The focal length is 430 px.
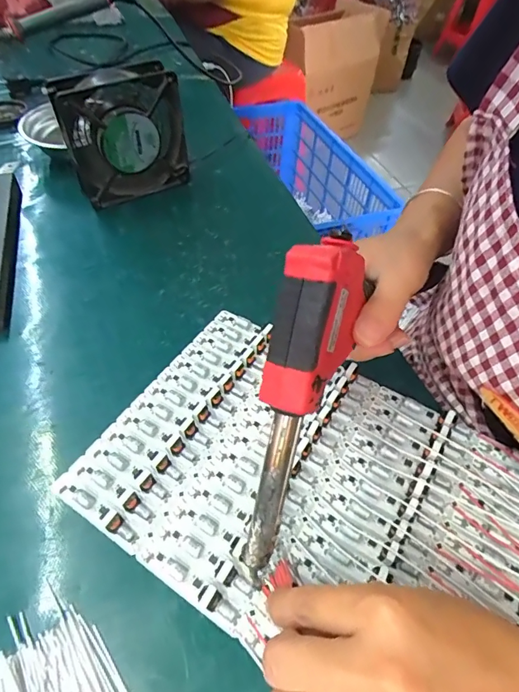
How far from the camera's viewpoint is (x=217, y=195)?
1.636ft

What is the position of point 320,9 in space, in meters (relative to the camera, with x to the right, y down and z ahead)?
(0.248, -1.376, 1.747)

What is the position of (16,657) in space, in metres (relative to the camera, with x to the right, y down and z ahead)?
(-0.125, 0.161, 0.220)

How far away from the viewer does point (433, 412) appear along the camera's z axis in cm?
31.5

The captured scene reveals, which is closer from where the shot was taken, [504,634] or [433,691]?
[433,691]

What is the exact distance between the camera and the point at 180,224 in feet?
1.515

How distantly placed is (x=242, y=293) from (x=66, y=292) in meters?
0.164

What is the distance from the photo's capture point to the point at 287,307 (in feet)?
0.683

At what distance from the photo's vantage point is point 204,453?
0.978 ft

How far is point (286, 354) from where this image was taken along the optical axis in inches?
8.18

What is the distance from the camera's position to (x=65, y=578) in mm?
251

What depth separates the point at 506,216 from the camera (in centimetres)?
21.5

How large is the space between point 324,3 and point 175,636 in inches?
85.11

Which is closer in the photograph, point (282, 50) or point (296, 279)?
point (296, 279)

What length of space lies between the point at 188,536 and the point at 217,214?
1.101 ft

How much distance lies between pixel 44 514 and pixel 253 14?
1.266 m

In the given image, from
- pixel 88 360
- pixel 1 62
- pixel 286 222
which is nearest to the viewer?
pixel 88 360

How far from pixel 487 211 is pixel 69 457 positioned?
0.996 ft

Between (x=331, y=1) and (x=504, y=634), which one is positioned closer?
(x=504, y=634)

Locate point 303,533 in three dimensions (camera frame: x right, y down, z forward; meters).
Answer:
(0.028, 0.116, 0.265)

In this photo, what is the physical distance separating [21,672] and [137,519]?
0.088 meters

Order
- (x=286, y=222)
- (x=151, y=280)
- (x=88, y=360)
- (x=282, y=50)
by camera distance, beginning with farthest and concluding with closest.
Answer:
(x=282, y=50)
(x=286, y=222)
(x=151, y=280)
(x=88, y=360)

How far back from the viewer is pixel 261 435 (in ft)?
1.003
